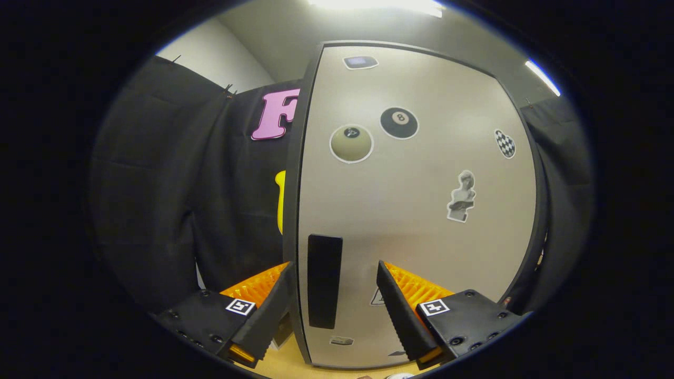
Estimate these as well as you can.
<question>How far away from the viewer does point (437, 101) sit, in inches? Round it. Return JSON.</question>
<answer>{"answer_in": 6}</answer>
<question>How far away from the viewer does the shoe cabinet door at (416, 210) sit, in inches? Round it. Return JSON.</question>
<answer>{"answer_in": 6}</answer>
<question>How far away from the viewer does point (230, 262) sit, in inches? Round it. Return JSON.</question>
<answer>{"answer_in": 25}</answer>
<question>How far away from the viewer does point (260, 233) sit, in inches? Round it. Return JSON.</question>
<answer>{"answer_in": 25}</answer>
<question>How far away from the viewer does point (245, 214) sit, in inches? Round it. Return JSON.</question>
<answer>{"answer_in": 26}</answer>
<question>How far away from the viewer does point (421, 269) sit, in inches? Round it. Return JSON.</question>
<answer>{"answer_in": 6}</answer>
